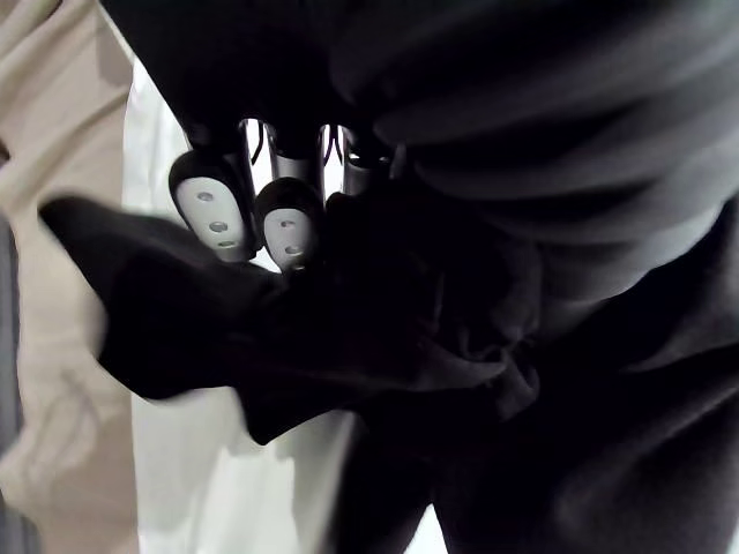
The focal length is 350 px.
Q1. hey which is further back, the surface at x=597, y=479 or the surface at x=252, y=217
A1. surface at x=252, y=217

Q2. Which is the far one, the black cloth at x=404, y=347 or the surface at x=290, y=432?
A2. surface at x=290, y=432

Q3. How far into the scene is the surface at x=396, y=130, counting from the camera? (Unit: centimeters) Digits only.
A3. 6.2

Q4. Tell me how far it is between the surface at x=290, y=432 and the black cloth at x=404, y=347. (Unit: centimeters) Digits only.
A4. 13.6

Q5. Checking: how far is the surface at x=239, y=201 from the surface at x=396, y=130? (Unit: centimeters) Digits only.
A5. 5.3

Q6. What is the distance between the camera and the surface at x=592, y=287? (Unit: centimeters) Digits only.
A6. 7.4

